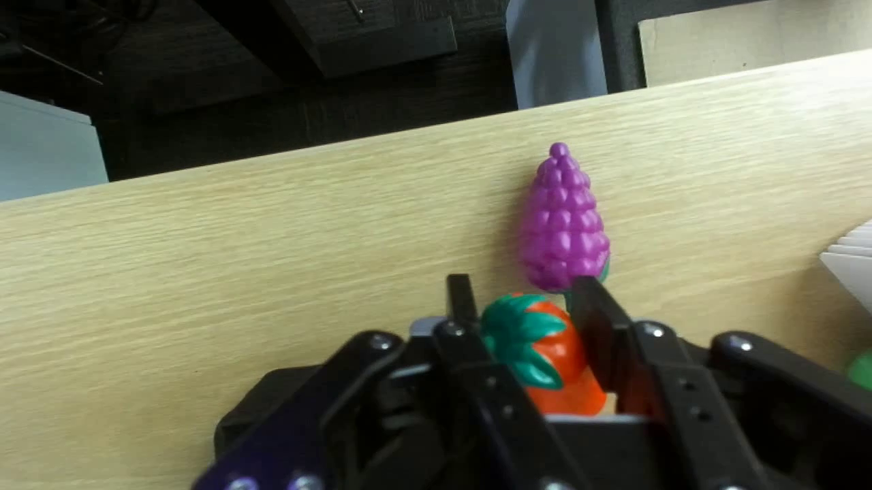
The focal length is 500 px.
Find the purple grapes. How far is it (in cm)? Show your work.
Pixel: (562, 221)
Edge pixels: (520, 230), (596, 205)
Apparent size = sqrt((596 - 520)**2 + (230 - 205)**2) = 80 px
True size ~ 3.9 cm
Depth = focal length * true size / apparent size = 500 * 3.9 / 80 = 24.4 cm
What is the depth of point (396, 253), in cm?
28.4
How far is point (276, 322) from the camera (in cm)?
28.7
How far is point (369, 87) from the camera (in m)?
1.07
